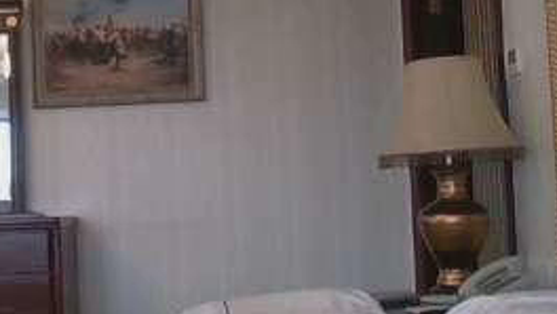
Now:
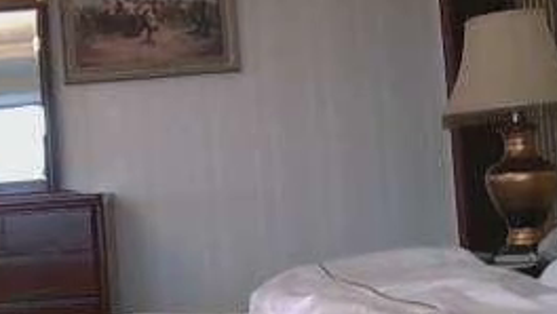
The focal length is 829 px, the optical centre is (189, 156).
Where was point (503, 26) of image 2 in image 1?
[437, 72]
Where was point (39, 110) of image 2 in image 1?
[7, 133]
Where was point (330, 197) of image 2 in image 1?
[289, 227]
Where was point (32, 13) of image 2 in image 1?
[4, 38]
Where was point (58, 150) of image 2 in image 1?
[24, 173]
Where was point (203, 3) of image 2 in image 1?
[171, 33]
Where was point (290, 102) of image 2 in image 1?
[253, 132]
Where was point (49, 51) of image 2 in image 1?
[19, 76]
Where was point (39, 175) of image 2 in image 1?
[5, 196]
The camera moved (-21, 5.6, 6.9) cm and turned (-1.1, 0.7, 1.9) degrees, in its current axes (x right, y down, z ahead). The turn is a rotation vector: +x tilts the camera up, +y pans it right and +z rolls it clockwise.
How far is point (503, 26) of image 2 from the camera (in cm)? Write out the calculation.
Same point in image 1: (437, 72)
Lens distortion: small
Without the rotation = (437, 72) rotated by (1.1, -0.7, -1.9) degrees = (423, 48)
Shift in x = 423 - 503 = -80 px
Pixels from centre = 423 - 189 = 234 px
Depth = (focal length * move right - pixels from centre * move ahead) / shift = (829 * (-21) - 234 * 6.9) / (-80) = (-17409 - 1614.6) / (-80) = -19023.6 / (-80) = 237.8 cm
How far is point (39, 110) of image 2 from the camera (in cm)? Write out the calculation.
Same point in image 1: (7, 133)
Lens distortion: small
Without the rotation = (7, 133) rotated by (1.1, -0.7, -1.9) degrees = (-5, 123)
Shift in x = -5 - 39 = -44 px
Pixels from centre = -5 - 189 = -194 px
Depth = (focal length * move right - pixels from centre * move ahead) / shift = (829 * (-21) - (-194) * 6.9) / (-44) = (-17409 - (-1338.6)) / (-44) = -16070.4 / (-44) = 365.2 cm
